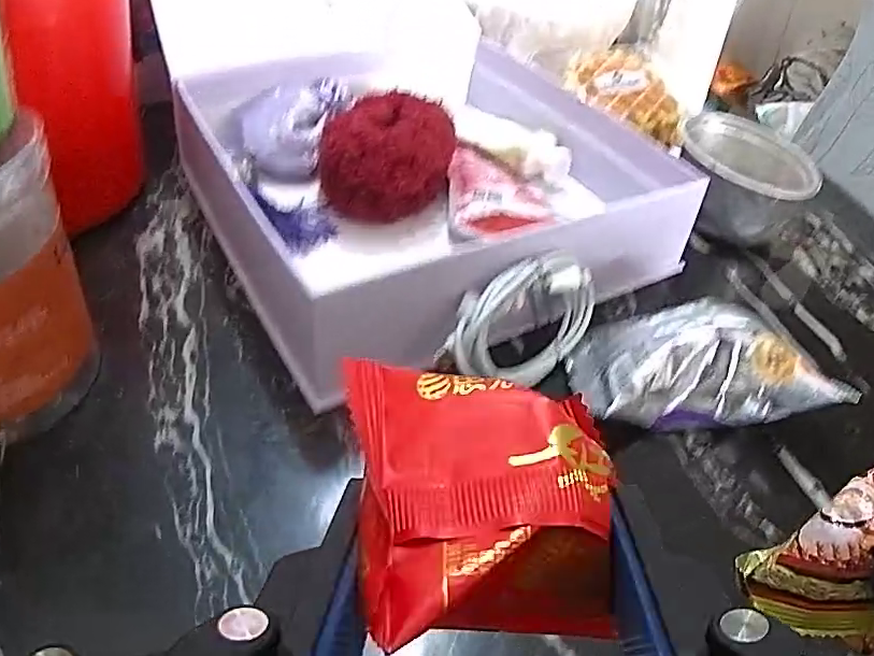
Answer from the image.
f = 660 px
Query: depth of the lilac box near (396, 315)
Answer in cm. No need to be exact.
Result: Approximately 25 centimeters.
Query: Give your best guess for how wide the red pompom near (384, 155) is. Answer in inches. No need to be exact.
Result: Approximately 3 inches.
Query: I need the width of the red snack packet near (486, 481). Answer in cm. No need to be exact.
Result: Approximately 4 centimeters.
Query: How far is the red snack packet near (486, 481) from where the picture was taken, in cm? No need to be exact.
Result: Approximately 10 centimeters.
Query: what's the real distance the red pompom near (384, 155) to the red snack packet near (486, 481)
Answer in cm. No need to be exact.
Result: Approximately 26 centimeters.
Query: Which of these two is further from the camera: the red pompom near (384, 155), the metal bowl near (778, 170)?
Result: The metal bowl.
